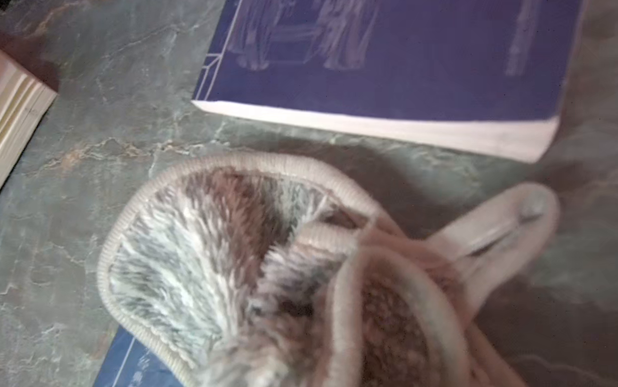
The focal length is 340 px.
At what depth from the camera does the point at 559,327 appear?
3.67 inches

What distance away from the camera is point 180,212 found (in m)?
0.102

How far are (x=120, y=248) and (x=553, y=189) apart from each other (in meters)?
0.136

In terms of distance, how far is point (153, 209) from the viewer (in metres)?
0.106

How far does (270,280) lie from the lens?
0.282ft

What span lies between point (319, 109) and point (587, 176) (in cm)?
8.2

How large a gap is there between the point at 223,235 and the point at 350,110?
5.8cm

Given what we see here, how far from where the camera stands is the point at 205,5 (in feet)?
0.593

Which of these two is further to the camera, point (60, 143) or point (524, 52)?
point (60, 143)

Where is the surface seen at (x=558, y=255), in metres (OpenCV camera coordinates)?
(0.070, 0.017, 0.098)

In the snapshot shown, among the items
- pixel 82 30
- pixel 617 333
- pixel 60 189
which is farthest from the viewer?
pixel 82 30

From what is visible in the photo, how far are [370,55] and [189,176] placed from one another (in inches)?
2.83

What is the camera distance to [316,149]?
0.134 meters

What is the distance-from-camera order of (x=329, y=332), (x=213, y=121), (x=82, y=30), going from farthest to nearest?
(x=82, y=30) → (x=213, y=121) → (x=329, y=332)

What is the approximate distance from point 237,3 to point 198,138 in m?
0.059

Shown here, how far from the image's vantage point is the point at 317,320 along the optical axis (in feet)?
0.244

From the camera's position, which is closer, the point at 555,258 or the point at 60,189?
the point at 555,258

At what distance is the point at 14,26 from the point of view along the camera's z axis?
24.9cm

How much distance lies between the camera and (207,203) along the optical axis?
102 millimetres

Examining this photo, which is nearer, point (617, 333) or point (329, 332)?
point (329, 332)

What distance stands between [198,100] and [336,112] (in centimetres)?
6.7

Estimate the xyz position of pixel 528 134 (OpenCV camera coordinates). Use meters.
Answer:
(0.057, -0.014, 0.095)

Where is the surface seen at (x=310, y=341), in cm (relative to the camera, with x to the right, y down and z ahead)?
(0.0, 2.9, 6.9)
